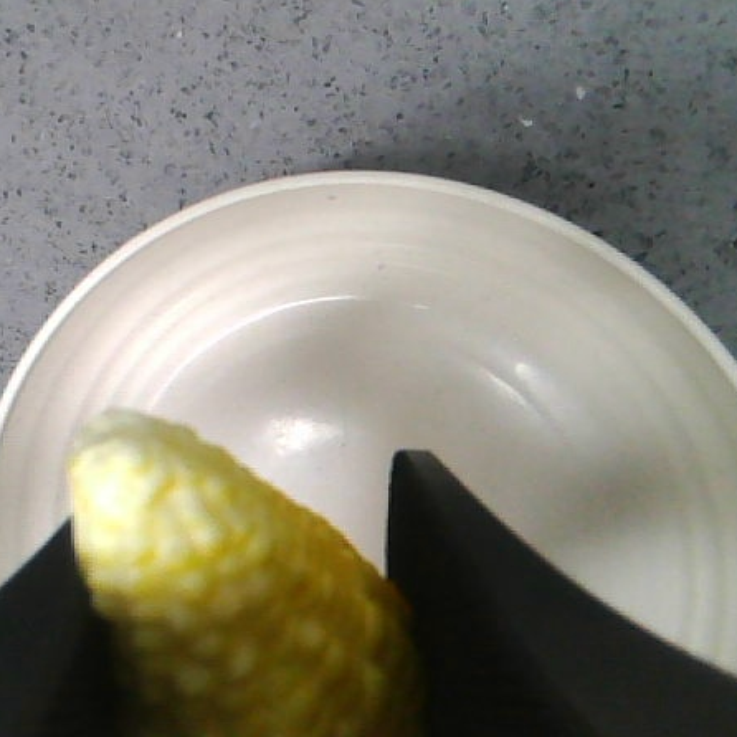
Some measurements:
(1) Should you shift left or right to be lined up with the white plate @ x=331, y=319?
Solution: right
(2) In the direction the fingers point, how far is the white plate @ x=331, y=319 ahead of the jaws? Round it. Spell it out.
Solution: eleven centimetres
